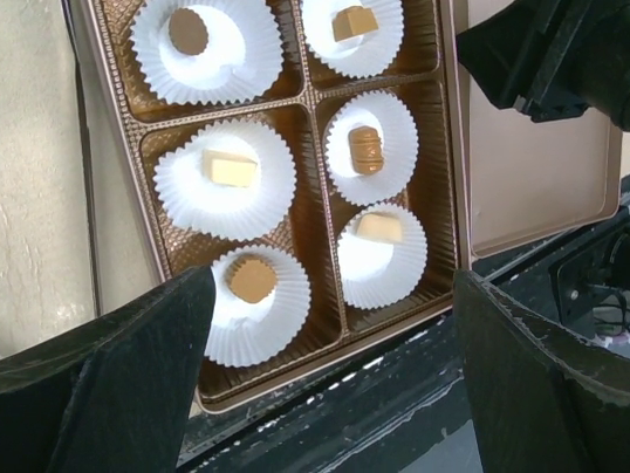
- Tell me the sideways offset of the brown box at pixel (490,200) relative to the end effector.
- Right: 12.2 cm.
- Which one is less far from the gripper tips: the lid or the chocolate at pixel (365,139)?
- The chocolate.
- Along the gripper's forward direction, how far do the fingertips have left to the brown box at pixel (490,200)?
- 20.6 cm.
